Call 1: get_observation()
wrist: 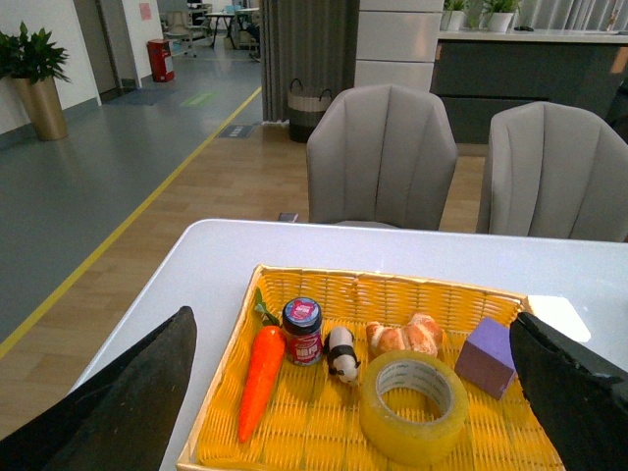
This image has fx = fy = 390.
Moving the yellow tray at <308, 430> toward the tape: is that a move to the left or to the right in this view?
right
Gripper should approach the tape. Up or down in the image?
down
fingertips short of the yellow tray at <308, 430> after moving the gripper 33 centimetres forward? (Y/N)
N.
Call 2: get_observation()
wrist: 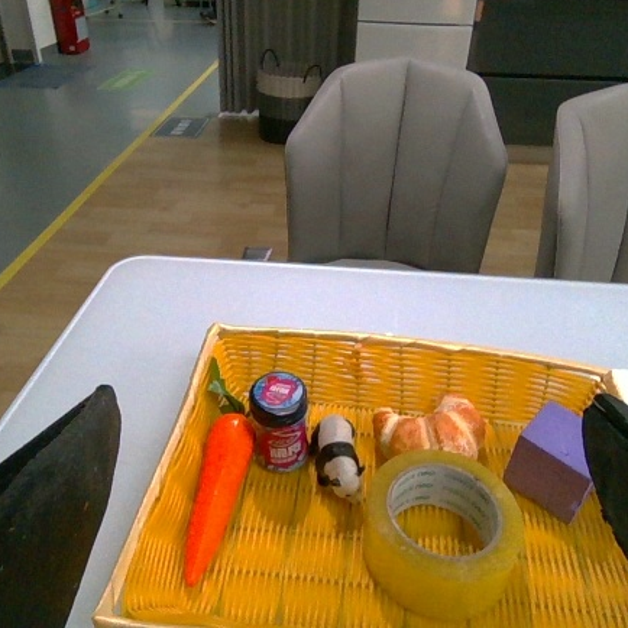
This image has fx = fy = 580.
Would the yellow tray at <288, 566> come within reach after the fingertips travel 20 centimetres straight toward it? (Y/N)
N.
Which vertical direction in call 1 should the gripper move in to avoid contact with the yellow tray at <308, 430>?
up
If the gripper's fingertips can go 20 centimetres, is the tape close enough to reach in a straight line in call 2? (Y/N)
N.
